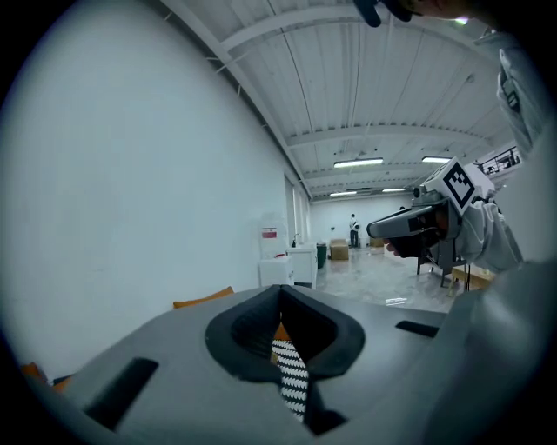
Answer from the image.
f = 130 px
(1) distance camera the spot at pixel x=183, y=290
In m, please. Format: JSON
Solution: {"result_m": 0.56}
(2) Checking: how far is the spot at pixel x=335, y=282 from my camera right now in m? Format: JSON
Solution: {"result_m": 2.41}
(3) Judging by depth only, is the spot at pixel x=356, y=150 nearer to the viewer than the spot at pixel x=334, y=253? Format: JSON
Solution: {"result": true}
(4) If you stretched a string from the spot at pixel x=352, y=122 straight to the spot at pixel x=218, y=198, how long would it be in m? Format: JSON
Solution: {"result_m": 2.50}
